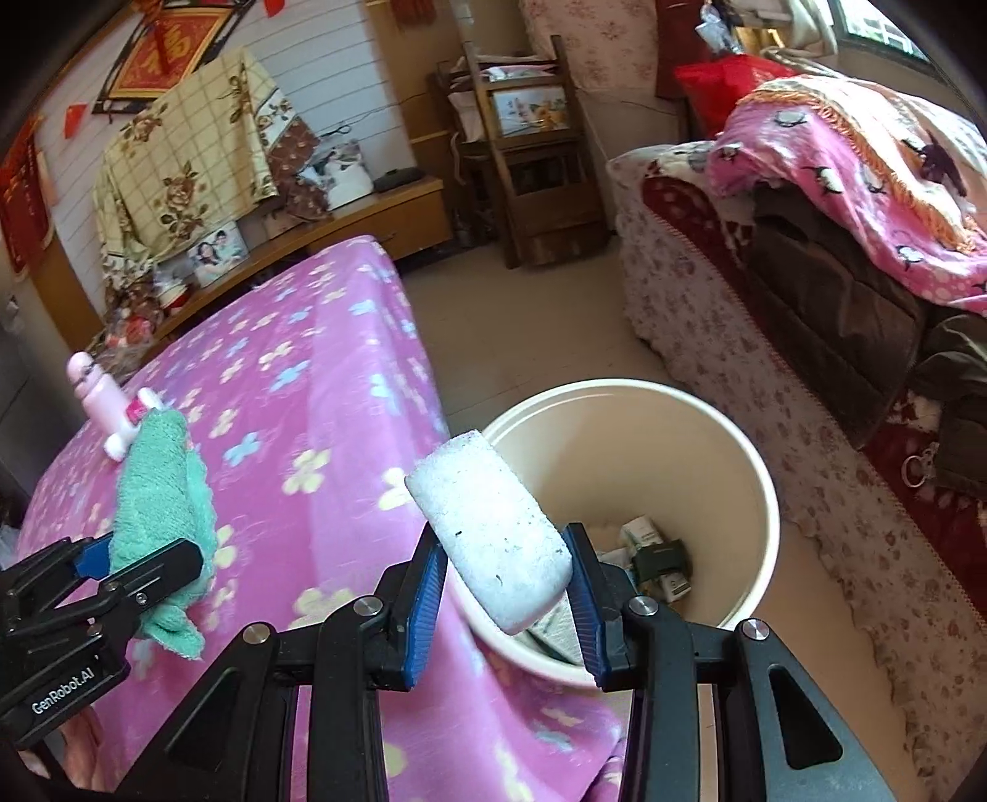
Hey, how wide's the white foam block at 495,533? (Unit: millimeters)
About 29 mm.
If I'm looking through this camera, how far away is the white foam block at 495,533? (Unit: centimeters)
About 10.3 cm.
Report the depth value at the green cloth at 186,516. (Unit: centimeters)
About 12.7 cm.
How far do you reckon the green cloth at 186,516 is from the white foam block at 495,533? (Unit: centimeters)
About 14.3 cm.
